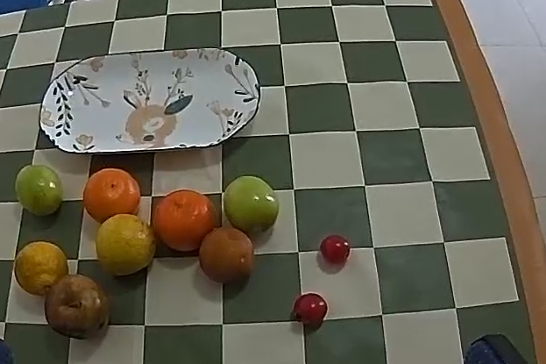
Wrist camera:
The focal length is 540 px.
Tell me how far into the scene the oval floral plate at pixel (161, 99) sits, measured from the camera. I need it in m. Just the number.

0.66

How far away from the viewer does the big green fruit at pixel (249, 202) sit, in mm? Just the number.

548

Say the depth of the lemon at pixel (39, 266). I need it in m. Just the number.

0.53

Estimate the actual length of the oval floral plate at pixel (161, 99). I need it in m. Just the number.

0.27

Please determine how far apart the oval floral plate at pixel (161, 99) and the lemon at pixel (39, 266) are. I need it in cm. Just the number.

26

